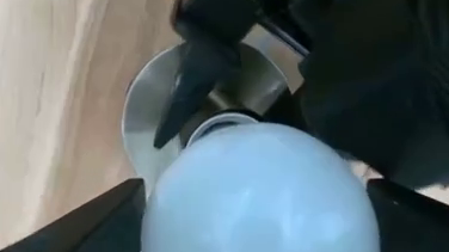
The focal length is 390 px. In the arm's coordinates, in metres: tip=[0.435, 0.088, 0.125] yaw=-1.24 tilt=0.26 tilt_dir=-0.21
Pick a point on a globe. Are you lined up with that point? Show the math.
Globe: at (254, 225)
Spot straight below the gripper: (261, 191)
Offset right in the picture ≈ -0.009 m
Offset up in the picture ≈ 0.003 m
Picture right, in the arm's axes = (cos(yaw), sin(yaw)) = (cos(-1.24), sin(-1.24)) = (0.325, -0.946)
Picture up, in the arm's axes = (-sin(yaw), cos(yaw)) = (0.946, 0.325)
Move = offset right × picture right + offset up × picture up = -0.009 × (0.325, -0.946) + 0.003 × (0.946, 0.325) = (0.000, 0.009) m
New position = tip + move = (0.435, 0.088) + (0.000, 0.009) = (0.435, 0.097) m
Length of the move = √(0.000² + 0.009²) = 0.009 m
Lined up (within 0.02 m)? 0.009 < 0.02, so yes
